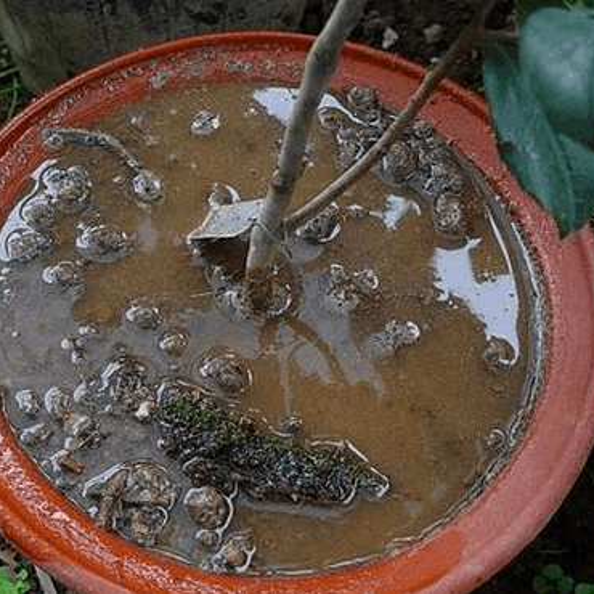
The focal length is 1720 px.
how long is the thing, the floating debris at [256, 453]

roughly 100 mm

